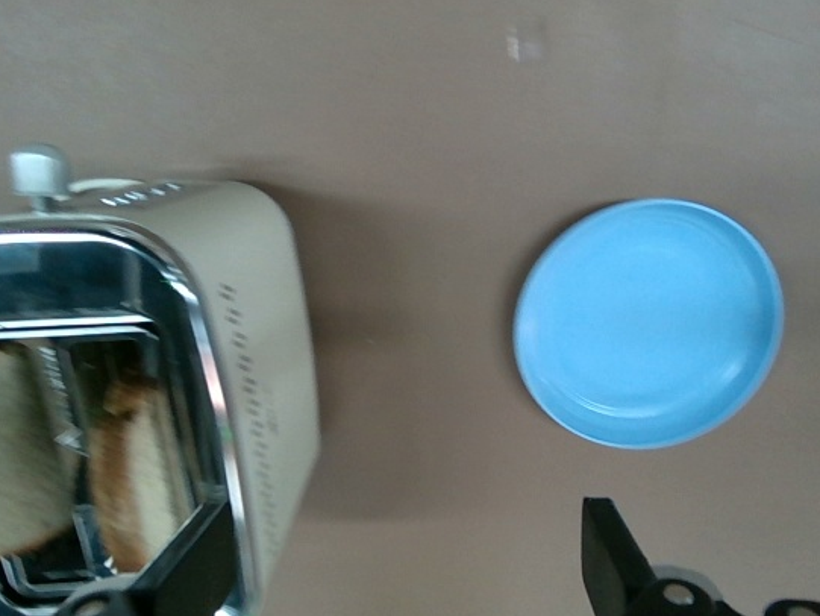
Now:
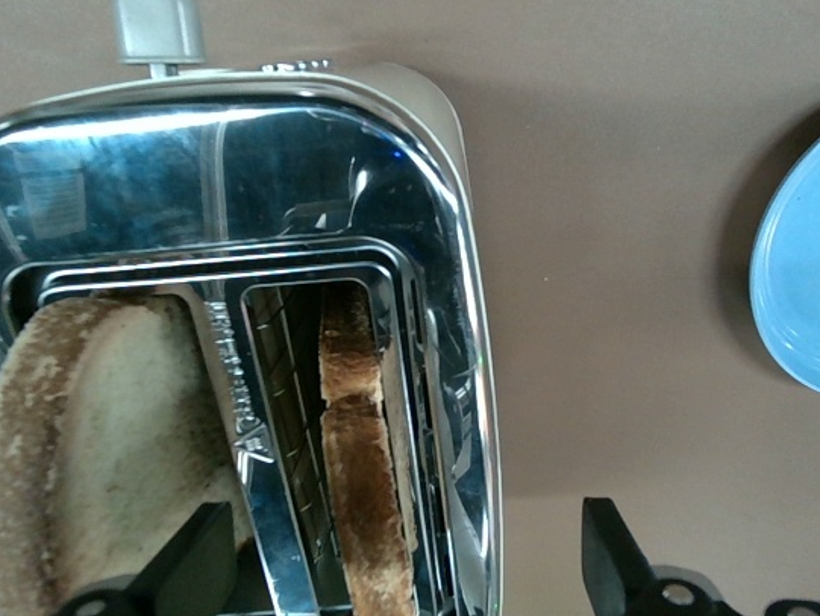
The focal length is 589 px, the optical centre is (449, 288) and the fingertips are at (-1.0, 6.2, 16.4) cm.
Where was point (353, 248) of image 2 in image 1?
[131, 320]
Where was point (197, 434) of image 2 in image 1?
[36, 435]
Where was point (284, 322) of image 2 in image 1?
[110, 363]
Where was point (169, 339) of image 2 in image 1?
[19, 371]
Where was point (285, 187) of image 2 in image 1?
[85, 283]
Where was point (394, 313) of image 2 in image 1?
[161, 360]
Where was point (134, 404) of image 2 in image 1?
out of view
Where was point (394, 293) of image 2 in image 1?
[161, 349]
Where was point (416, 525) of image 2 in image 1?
[174, 500]
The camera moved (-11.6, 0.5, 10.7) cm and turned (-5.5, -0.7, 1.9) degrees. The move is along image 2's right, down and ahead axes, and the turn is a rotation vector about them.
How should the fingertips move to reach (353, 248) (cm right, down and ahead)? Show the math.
Match in image 1: (131, 320)
Lens distortion: small
Without the rotation = (131, 320) rotated by (5.5, 0.7, -1.9) degrees = (141, 274)
Disparity in x = 141 − 353 = -212 px
Pixels from centre = 141 − 449 = -308 px
Depth = (focal length × move right − pixels from centre × move ahead) / disparity = (589 × (-11.6) − (-308) × 10.7) / (-212) = (-6832.4 − (-3295.6)) / (-212) = -3536.8 / (-212) = 16.7 cm
Right of the camera = (x − centre x) × depth / focal length = (353 − 449) × 16.7 / 589 = -2.7 cm
Down from the camera = (y − centre y) × depth / focal length = (248 − 288) × 16.7 / 589 = -1.1 cm
Offset = (right, down, depth) − fingertips = (-2.7, -1.1, 16.7) − (-1.0, 6.2, 16.4) = (-1.7, -7.3, 0.3) cm
Would closing now pinch that exact spot? no
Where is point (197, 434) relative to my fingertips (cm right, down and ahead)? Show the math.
Match in image 1: (36, 435)
Lens distortion: small
Without the rotation = (36, 435) rotated by (5.5, 0.7, -1.9) degrees = (59, 388)
Disparity in x = 59 − 197 = -138 px
Pixels from centre = 59 − 449 = -390 px
Depth = (focal length × move right − pixels from centre × move ahead) / disparity = (589 × (-11.6) − (-390) × 10.7) / (-138) = (-6832.4 − (-4173)) / (-138) = -2659.4 / (-138) = 19.3 cm
Right of the camera = (x − centre x) × depth / focal length = (197 − 449) × 19.3 / 589 = -8.3 cm
Down from the camera = (y − centre y) × depth / focal length = (434 − 288) × 19.3 / 589 = 4.8 cm
Offset = (right, down, depth) − fingertips = (-8.3, 4.8, 19.3) − (-1.0, 6.2, 16.4) = (-7.3, -1.4, 2.9) cm
Would closing now pinch that exact spot? no
